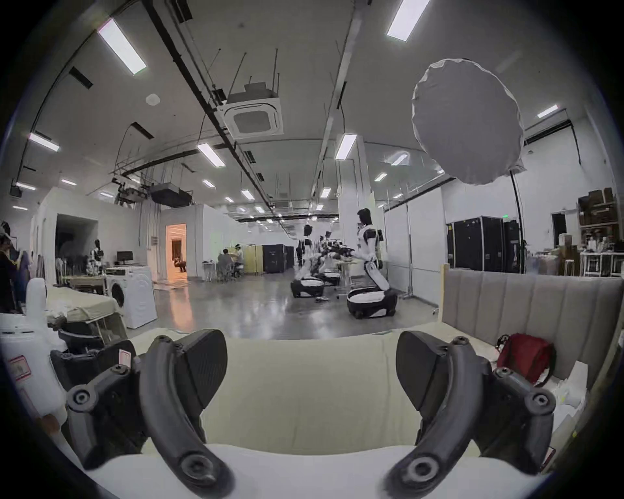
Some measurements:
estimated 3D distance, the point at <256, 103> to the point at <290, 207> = 685 centimetres
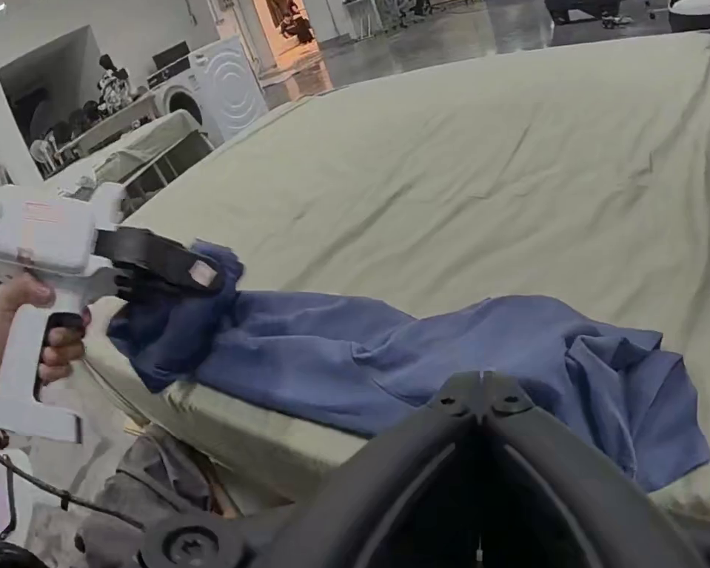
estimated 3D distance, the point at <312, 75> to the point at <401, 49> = 134 centimetres
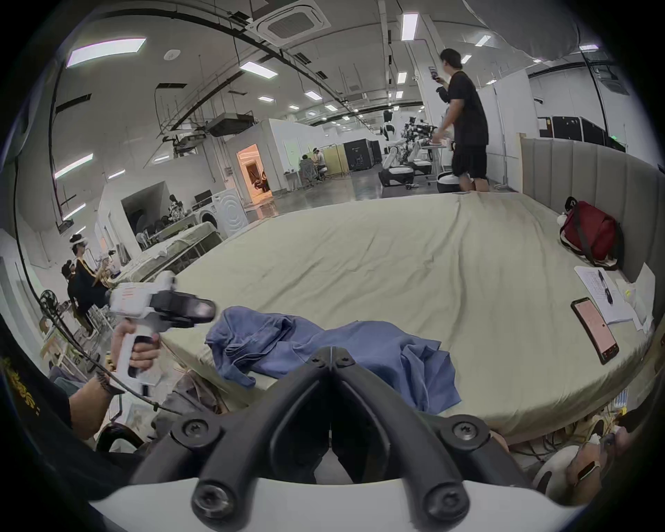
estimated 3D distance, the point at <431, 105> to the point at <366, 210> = 565 centimetres
